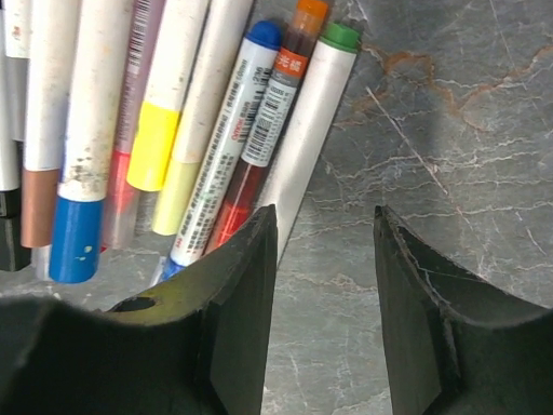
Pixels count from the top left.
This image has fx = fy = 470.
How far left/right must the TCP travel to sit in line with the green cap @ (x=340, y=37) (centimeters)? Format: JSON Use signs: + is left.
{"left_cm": -0.5}
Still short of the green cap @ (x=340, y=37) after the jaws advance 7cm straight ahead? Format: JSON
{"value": false}
